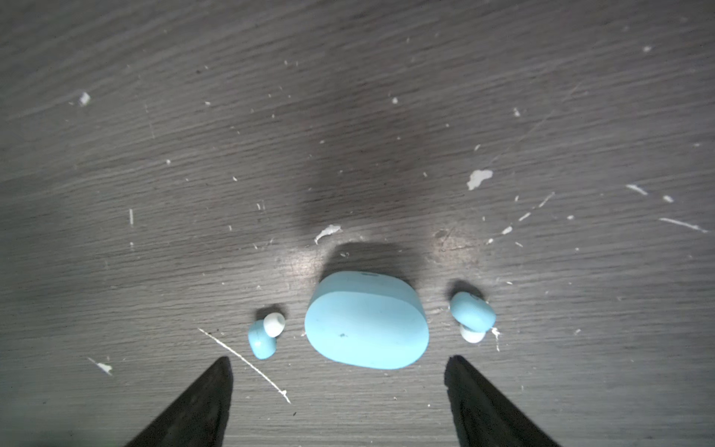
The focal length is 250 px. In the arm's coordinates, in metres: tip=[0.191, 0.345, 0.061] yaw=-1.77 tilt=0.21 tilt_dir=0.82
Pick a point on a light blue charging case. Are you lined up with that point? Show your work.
Light blue charging case: at (366, 320)
Going straight down, the gripper lands at: (348, 325)
Offset right in the picture ≈ 0.008 m
Offset up in the picture ≈ 0.004 m
Picture right, in the arm's axes = (cos(yaw), sin(yaw)) = (cos(-1.77), sin(-1.77)) = (-0.198, -0.980)
Picture up, in the arm's axes = (-sin(yaw), cos(yaw)) = (0.980, -0.198)
Move = offset right * picture right + offset up * picture up = 0.008 * (-0.198, -0.980) + 0.004 * (0.980, -0.198) = (0.002, -0.009) m
New position = tip + move = (0.191, 0.345) + (0.002, -0.009) = (0.193, 0.336) m
Length of the move = sqrt(0.002^2 + (-0.009)^2) = 0.009 m
Lined up (within 0.02 m)? 0.009 < 0.02, so yes
